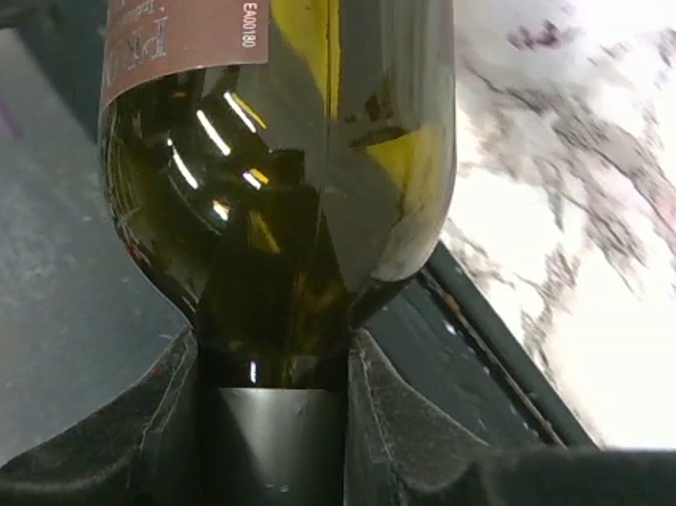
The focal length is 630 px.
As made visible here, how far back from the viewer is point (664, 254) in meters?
0.260

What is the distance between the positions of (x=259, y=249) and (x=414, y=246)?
0.030 metres

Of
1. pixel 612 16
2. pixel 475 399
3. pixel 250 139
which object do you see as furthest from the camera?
pixel 475 399

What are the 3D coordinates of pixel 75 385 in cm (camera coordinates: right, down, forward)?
(-20.2, 10.2, 47.1)

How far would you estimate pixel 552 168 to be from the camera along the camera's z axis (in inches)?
10.80

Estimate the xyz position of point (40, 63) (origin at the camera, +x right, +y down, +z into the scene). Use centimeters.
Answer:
(-20.1, -12.9, 41.3)

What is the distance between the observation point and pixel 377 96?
4.17 inches

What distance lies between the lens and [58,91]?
41.1 centimetres

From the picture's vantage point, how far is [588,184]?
0.269 meters

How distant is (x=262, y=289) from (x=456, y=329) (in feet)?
0.724

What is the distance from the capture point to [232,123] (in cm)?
10.0

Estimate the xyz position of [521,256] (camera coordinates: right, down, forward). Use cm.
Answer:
(8.3, 0.1, 28.9)

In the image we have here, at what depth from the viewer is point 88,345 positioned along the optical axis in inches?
17.83

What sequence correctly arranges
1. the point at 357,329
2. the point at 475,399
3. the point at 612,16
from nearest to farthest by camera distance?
the point at 357,329
the point at 612,16
the point at 475,399

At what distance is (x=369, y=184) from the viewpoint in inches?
4.17

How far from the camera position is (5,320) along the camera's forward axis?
0.501 m

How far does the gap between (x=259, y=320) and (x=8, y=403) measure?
20.02 inches

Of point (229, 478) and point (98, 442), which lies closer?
point (98, 442)

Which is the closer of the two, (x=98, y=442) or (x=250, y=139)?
(x=98, y=442)

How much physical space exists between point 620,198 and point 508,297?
0.215 feet

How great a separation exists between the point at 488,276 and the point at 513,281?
0.012 m

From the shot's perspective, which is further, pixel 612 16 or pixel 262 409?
pixel 612 16
